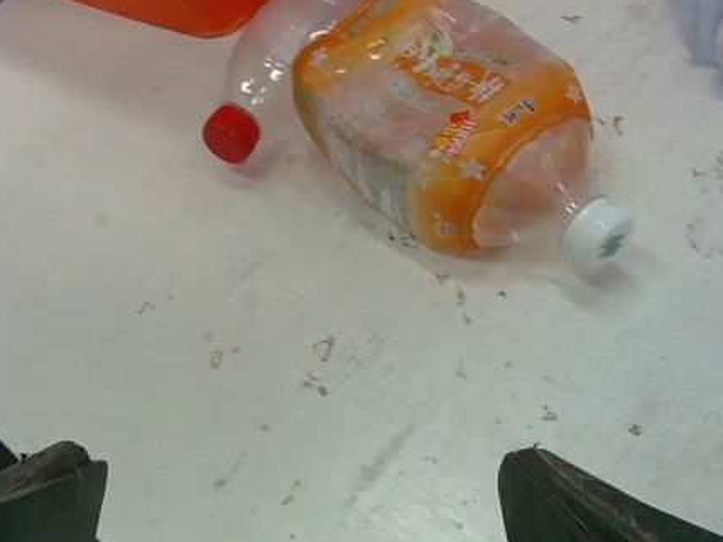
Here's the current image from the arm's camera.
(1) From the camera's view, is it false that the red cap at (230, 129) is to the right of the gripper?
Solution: yes
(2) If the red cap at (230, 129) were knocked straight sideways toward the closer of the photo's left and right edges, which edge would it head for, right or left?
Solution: left
